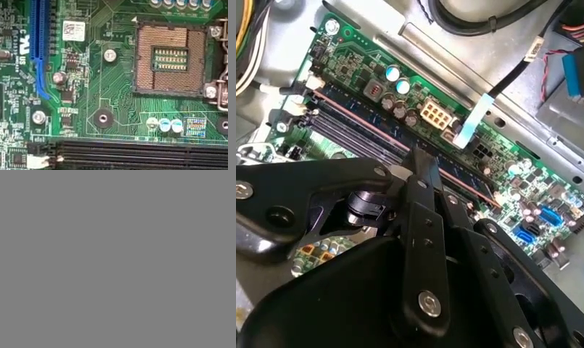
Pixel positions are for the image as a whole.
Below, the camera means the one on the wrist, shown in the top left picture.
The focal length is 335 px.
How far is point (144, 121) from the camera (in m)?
0.205
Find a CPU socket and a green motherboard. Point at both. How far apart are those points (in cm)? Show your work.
CPU socket: at (171, 57), depth ≈ 20.0 cm
Green motherboard: at (101, 99), depth ≈ 20.3 cm
Gap in the image plane ≈ 5.0 cm
Depth gap = 20.3 − 20.0 = 0.3 cm
Straight-line distance = √(gap in the image plane² + depth gap²) = √(5.0² + 0.3²) = 5.0 cm
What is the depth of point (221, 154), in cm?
20.4
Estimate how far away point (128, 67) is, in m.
0.201
